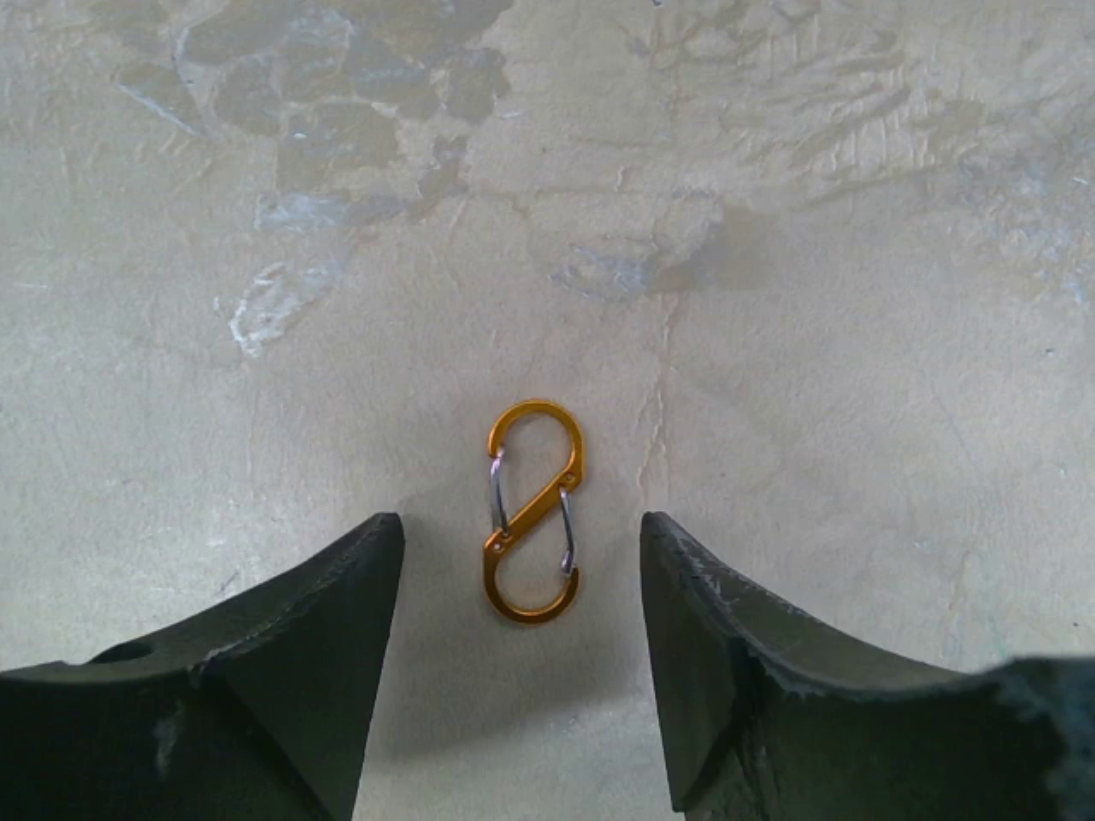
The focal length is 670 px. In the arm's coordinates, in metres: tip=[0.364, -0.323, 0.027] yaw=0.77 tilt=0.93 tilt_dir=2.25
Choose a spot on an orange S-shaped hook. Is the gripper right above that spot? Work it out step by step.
Orange S-shaped hook: pixel (510, 531)
Going straight down, the gripper lands at: (516, 525)
Gap right in the picture ≈ -0.001 m
Gap up in the picture ≈ -0.001 m
Picture right, in the arm's axes = (cos(yaw), sin(yaw)) = (cos(0.77), sin(0.77)) = (0.718, 0.696)
Picture up, in the arm's axes = (-sin(yaw), cos(yaw)) = (-0.696, 0.718)
Move = gap right × picture right + gap up × picture up = -0.001 × (0.718, 0.696) + (-0.001) × (-0.696, 0.718) = (0.000, -0.001) m
Goal = tip + move = (0.364, -0.323) + (0.000, -0.001) = (0.364, -0.324) m
Distance to move = √(0.000² + (-0.001)²) = 0.001 m
Lined up (within 0.02 m)? 0.001 < 0.02, so yes
